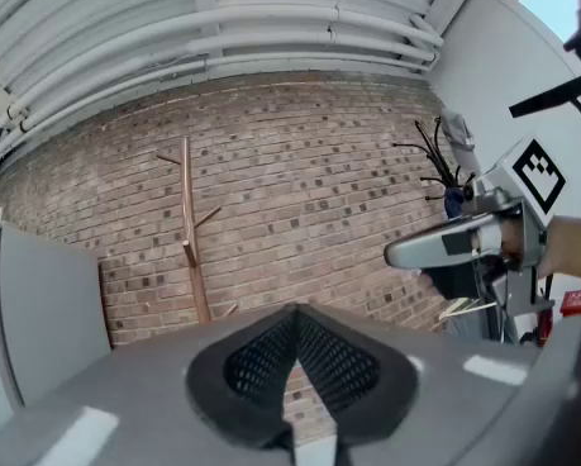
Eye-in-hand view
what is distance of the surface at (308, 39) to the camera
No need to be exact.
That's 33 inches.
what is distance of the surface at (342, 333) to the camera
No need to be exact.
That's 3 inches.
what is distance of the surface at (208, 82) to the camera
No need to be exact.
That's 40 inches.
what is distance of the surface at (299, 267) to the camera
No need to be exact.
That's 33 inches.
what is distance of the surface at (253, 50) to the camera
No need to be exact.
That's 37 inches.
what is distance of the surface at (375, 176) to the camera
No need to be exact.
That's 38 inches.
